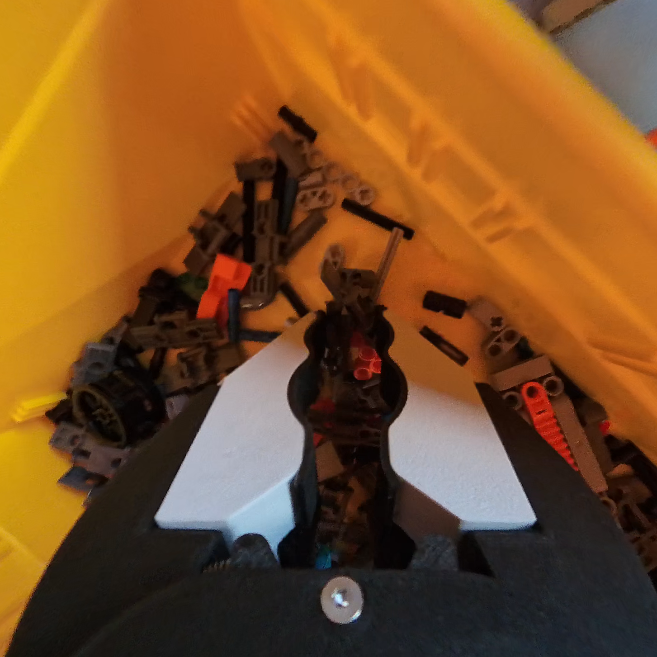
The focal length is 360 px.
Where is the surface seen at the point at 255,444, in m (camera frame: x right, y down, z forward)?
(-0.015, 0.026, 0.078)

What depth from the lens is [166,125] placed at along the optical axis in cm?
11.4

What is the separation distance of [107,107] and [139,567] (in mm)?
103

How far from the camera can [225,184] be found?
0.508 feet

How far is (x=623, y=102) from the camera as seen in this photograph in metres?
0.130

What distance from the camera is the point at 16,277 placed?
11.5 centimetres

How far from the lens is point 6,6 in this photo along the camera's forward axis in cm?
7.1

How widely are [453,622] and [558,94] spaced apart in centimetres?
7.1

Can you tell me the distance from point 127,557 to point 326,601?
34 mm

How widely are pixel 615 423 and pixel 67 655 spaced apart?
0.172 m

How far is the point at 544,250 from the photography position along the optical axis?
0.255 ft

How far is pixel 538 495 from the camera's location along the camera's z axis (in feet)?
0.207

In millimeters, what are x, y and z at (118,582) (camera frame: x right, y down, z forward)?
(-32, 39, 56)

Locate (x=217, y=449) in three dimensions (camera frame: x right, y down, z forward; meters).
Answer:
(-0.023, 0.026, 0.078)

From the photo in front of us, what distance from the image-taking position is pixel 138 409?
158 millimetres

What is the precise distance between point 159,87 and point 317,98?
0.141 ft

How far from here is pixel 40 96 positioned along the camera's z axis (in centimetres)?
8.5
